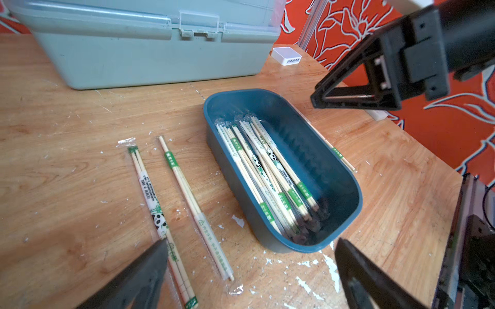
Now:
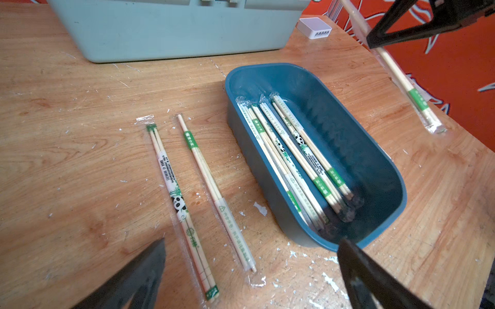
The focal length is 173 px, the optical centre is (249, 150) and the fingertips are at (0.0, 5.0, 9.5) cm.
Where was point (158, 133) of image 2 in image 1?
[139, 155]
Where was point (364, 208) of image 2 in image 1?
[330, 214]
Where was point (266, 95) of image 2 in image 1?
[244, 116]
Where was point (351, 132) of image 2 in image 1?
[318, 147]
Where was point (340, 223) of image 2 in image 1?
[309, 229]
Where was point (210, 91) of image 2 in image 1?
[191, 113]
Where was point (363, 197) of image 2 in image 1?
[329, 205]
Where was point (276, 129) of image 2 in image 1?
[252, 146]
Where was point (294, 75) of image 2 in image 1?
[267, 98]
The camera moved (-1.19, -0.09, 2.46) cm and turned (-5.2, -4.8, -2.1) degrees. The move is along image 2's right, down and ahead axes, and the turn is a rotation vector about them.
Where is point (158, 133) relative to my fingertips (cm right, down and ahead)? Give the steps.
Match in image 1: (139, 155)
Lens distortion: small
With the camera's turn undone = (139, 155) rotated by (5.2, 4.8, 2.1) degrees = (158, 136)
Parallax in y = 136 - 133 = 3 px, too small to triangulate
Estimated depth ≈ 22.8 cm
Right of the camera ≈ -12.1 cm
Down from the camera ≈ -2.0 cm
Offset = (right, down, depth) - fingertips = (-12.1, -2.0, 22.8) - (0.0, 5.0, 9.5) = (-12.1, -7.0, 13.3) cm
Would closing now pinch that exact spot? no
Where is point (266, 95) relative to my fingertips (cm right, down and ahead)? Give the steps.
Match in image 1: (244, 116)
Lens distortion: small
With the camera's turn undone = (244, 116) rotated by (5.2, 4.8, 2.1) degrees = (260, 99)
Parallax in x = 260 - 266 = -6 px, too small to triangulate
Estimated depth ≈ 30.5 cm
Right of the camera ≈ 2.9 cm
Down from the camera ≈ -9.0 cm
Offset = (right, down, depth) - fingertips = (2.9, -9.0, 30.5) - (0.0, 5.0, 9.5) = (2.9, -14.0, 21.0) cm
Would closing now pinch that exact spot? no
